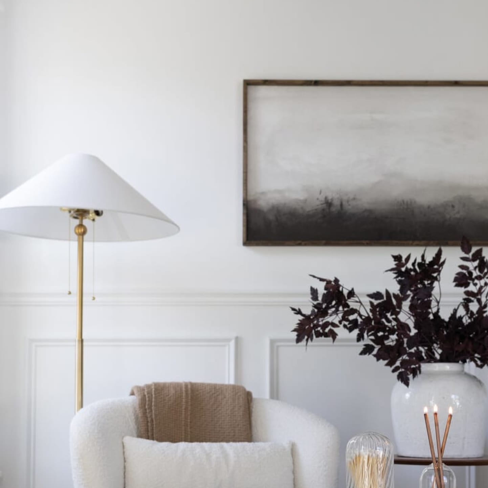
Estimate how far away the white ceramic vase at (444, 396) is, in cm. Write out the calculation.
Endpoints: (390, 410), (486, 410)
Actual span ≈ 29.5 cm
Span in the image = 486 - 390 = 96 px
Focal length ≈ 810 px
Depth = focal length * actual span / span in the image = 810 * 29.5 / 96 = 248.9 cm
